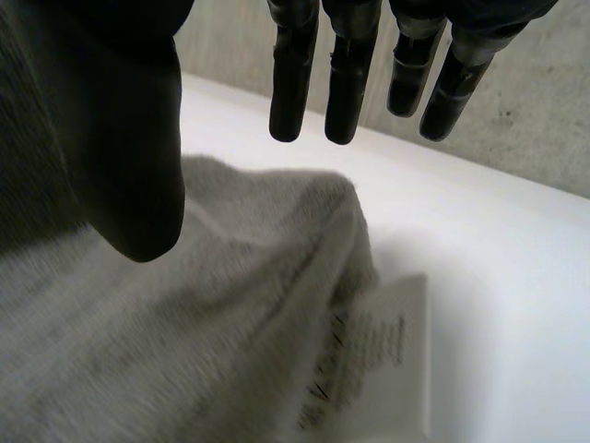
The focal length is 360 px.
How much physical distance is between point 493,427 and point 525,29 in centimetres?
48.6

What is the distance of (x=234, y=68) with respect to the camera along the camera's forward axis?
0.783 metres

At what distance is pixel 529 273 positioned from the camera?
0.314m

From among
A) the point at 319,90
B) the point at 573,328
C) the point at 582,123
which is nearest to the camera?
the point at 573,328

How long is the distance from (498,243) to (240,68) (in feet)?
2.066

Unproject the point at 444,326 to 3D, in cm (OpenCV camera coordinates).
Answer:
(11.1, 7.8, 26.2)

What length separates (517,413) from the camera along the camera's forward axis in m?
0.213

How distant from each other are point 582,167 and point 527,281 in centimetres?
26.9

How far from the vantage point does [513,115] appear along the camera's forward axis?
19.69 inches

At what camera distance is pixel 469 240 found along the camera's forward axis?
0.345m

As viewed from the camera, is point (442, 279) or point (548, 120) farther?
point (548, 120)

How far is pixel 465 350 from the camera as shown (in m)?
0.246

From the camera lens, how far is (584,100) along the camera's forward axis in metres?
0.450

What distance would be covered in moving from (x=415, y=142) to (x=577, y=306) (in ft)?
1.181

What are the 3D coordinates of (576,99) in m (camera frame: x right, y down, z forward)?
(0.360, -0.151, 0.455)

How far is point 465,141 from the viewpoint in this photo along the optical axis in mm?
545

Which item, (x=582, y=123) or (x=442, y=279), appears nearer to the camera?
(x=442, y=279)

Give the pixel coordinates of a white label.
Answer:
[374,354]
